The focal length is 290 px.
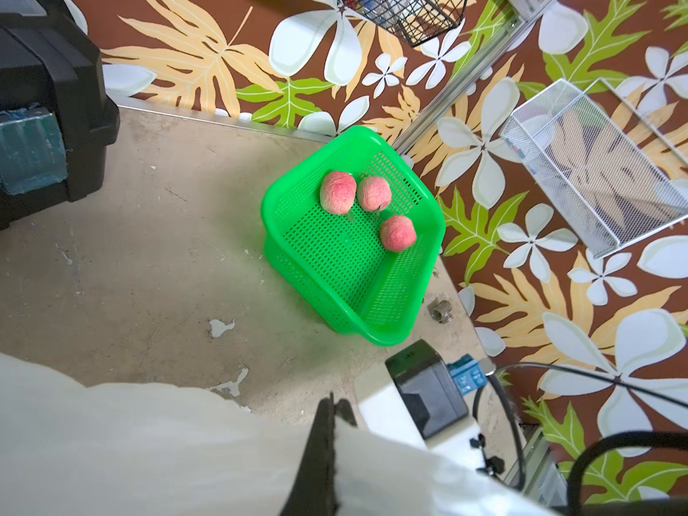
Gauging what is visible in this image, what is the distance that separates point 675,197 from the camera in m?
0.474

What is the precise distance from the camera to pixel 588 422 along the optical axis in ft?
1.953

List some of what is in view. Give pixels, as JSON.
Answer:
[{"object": "white film", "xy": [105, 446]}]

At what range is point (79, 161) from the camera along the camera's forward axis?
27.2 cm

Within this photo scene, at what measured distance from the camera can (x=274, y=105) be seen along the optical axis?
1.836 ft

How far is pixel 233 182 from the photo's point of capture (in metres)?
0.459

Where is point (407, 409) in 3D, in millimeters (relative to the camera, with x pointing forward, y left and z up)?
(130, -28, -63)

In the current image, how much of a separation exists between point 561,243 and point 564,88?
0.883 feet

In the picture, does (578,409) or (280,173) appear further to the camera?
(578,409)

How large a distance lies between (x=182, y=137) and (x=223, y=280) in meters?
0.227

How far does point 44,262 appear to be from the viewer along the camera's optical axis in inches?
11.19

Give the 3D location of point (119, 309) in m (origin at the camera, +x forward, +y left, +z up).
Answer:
(0.305, 0.242, -0.052)

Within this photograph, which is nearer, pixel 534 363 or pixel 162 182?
pixel 162 182

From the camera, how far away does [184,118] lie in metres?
0.459

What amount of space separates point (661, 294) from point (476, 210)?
1.133 ft

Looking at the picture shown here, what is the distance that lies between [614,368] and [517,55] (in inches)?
24.34

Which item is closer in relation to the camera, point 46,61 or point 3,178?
point 46,61

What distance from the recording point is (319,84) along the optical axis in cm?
55.9
